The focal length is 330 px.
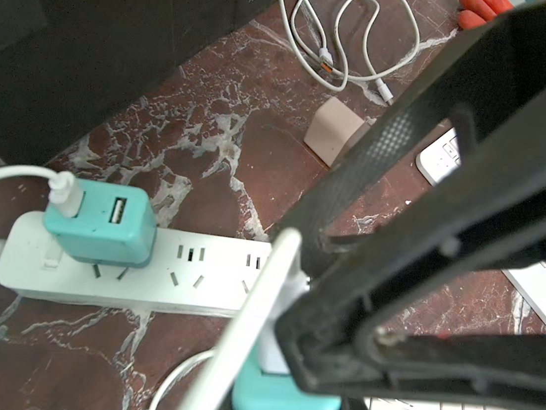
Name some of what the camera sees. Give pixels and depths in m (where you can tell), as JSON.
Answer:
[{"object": "loose white cable", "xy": [351, 35]}, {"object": "white power strip", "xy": [145, 285], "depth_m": 0.190}]

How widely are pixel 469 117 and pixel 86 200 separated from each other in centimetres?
15.4

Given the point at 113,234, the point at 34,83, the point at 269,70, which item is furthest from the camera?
the point at 269,70

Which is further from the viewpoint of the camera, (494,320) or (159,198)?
(494,320)

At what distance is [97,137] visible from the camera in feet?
0.80

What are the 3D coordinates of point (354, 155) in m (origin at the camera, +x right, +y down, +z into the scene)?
(0.021, -0.012, 0.084)

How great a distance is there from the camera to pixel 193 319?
0.698 ft

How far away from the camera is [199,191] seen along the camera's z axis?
0.24 meters

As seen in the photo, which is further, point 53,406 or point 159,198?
point 159,198

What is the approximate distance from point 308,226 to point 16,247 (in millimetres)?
176

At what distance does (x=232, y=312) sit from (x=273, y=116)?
15.7 centimetres

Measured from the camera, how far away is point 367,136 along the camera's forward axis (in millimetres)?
85

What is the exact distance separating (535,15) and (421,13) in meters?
0.38

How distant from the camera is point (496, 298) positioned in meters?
0.27

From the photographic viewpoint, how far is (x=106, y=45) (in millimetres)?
195

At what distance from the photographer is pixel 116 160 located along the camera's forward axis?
0.788 ft

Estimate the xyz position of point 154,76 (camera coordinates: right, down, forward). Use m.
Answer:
(-0.089, -0.090, 0.251)

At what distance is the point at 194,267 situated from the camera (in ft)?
0.66
